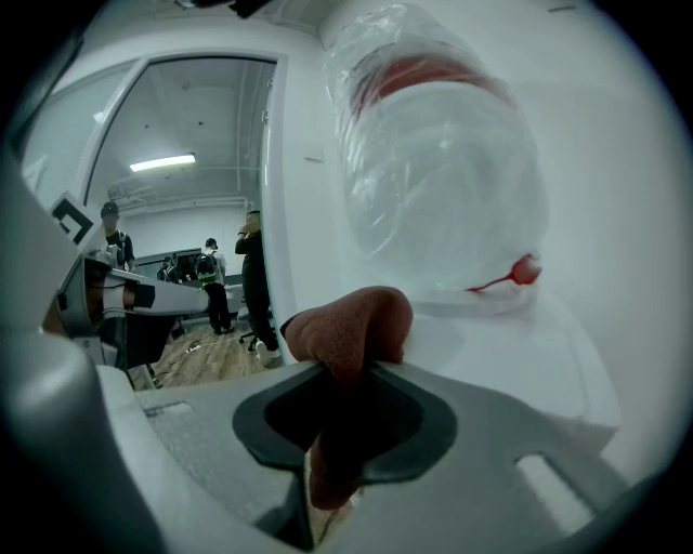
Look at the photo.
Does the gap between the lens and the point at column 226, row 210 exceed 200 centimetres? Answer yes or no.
yes
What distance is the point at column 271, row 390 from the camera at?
6.2 centimetres
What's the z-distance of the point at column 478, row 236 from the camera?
10.4 centimetres
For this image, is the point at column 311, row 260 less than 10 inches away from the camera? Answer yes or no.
no
